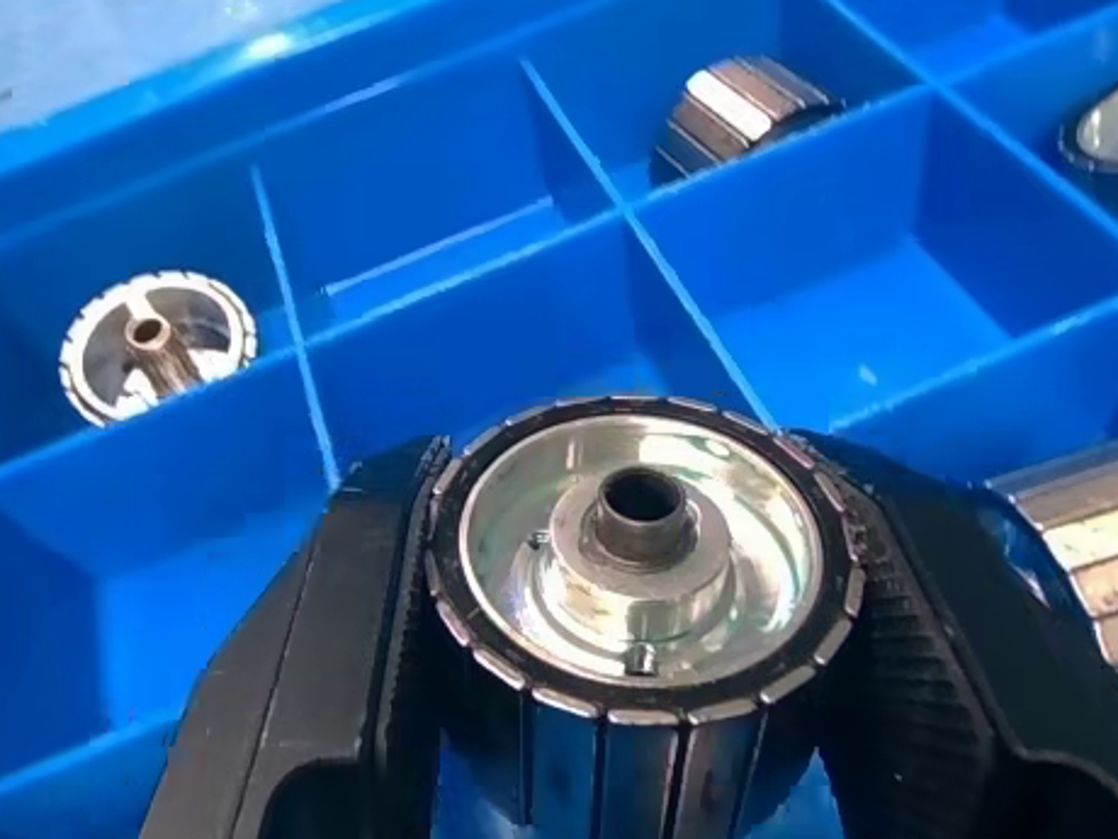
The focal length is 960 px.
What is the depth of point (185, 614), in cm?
15.3
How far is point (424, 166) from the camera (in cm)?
18.1
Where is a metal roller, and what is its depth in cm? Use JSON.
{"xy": [645, 575], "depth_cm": 7.2}
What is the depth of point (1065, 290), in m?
0.142
